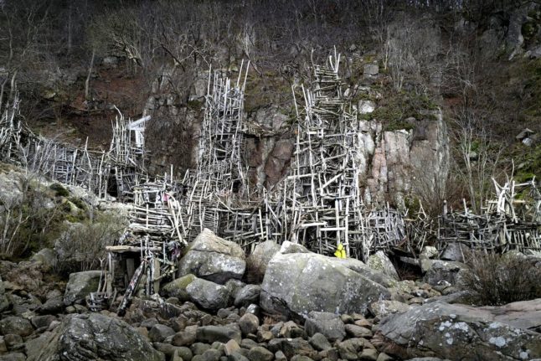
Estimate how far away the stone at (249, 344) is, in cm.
671.5
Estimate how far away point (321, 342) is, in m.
6.504
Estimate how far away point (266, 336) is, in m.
7.012
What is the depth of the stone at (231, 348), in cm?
635.9
